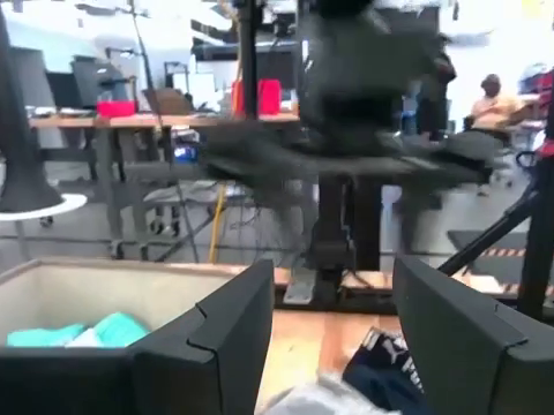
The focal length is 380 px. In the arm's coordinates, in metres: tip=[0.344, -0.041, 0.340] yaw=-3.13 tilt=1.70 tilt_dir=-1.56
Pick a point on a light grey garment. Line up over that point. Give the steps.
Light grey garment: at (327, 397)
Spot straight below the gripper: below the image
Offset right in the image ≈ 0.015 m
Offset up in the image ≈ 0.294 m
Image right, in the arm's axes = (cos(yaw), sin(yaw)) = (cos(-3.13), sin(-3.13)) = (-1.000, -0.012)
Image up, in the arm's axes = (-sin(yaw), cos(yaw)) = (0.012, -1.000)
Move = offset right * image right + offset up * image up = 0.015 * (-1.000, -0.012) + 0.294 * (0.012, -1.000) = (-0.011, -0.294) m
Goal = tip + move = (0.344, -0.041) + (-0.011, -0.294) = (0.333, -0.335) m
Length of the move = sqrt((-0.011)^2 + (-0.294)^2) = 0.294 m
Lined up already (within 0.02 m)? 0.294 >= 0.02, so no
